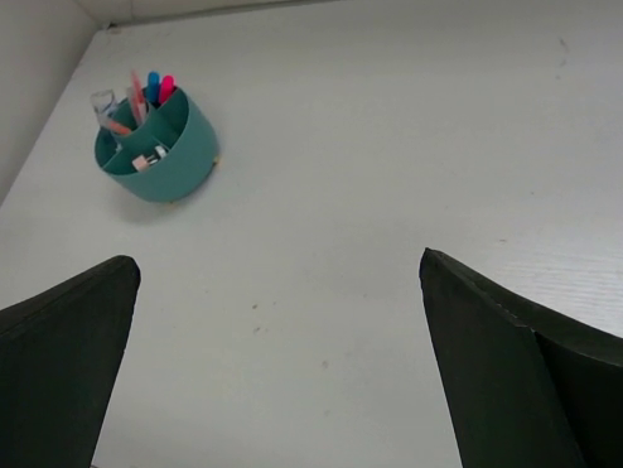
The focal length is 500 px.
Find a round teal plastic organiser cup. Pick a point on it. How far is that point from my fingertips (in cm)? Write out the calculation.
Where the fingertips would meet: at (277, 265), depth ~ 14.9 cm
Round teal plastic organiser cup: at (175, 126), depth ~ 67.2 cm
Ahead = object depth - fingertip depth = 67.2 - 14.9 = 52.3 cm
Right of the fingertips ~ -15.5 cm
Down from the fingertips ~ -11.8 cm
Distance = sqrt(ahead**2 + right**2 + down**2) = sqrt(52.3**2 + (-15.5)**2 + (-11.8)**2) = 55.8 cm
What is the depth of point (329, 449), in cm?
46.8
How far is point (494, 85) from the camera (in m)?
0.596
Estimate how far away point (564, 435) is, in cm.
7.0
